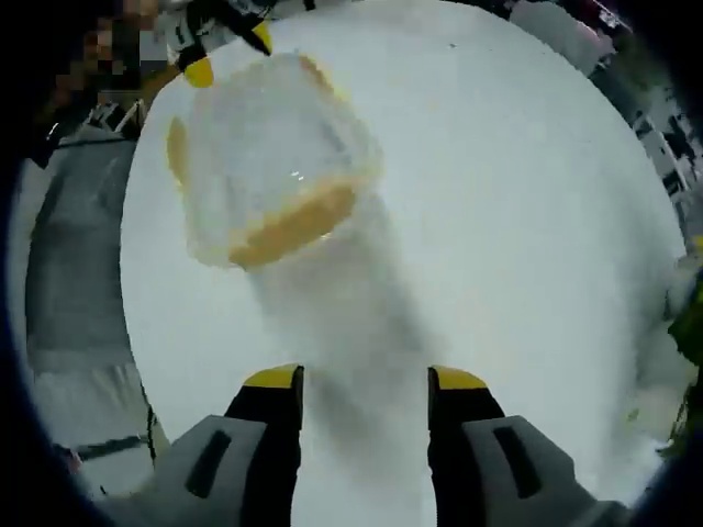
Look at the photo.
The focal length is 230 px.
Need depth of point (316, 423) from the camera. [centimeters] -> 13.6 centimeters.
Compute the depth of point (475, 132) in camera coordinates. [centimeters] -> 17.9 centimeters.
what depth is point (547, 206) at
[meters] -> 0.158 meters.
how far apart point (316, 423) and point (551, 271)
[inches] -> 8.7 inches.
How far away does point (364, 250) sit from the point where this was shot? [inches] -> 6.3 inches.
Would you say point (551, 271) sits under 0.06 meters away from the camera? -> No.
